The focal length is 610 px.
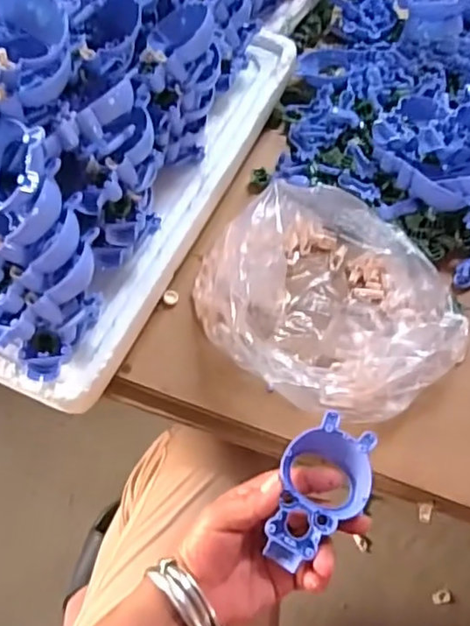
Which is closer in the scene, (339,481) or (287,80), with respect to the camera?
(339,481)

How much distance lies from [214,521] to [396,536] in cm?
54.7

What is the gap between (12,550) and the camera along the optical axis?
0.840 m

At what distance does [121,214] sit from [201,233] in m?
0.092

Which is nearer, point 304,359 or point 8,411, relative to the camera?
point 304,359

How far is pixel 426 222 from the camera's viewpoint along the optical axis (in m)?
0.546

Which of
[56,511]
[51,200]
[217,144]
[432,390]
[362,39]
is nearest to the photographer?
[51,200]

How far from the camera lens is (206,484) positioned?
48.4cm

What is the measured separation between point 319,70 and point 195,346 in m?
0.341

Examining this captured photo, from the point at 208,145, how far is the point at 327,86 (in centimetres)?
14.6

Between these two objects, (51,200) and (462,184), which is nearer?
(51,200)

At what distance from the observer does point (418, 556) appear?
33.64 inches

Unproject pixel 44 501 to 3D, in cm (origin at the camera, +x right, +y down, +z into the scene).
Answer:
(-27.0, 26.6, 86.5)

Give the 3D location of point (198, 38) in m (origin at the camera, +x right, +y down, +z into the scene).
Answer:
(-0.029, -0.217, 0.482)

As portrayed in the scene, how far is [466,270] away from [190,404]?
261 mm

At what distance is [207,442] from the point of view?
521 mm

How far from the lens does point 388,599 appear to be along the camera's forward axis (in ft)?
2.696

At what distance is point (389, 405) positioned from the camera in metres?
0.458

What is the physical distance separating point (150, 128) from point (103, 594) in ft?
1.123

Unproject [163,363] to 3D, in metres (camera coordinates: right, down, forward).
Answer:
(-0.058, 0.041, 0.498)

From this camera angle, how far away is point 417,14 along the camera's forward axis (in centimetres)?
63.4

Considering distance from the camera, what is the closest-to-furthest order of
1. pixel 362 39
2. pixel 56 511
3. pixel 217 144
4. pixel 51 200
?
pixel 51 200, pixel 217 144, pixel 362 39, pixel 56 511

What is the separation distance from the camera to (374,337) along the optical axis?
19.40 inches
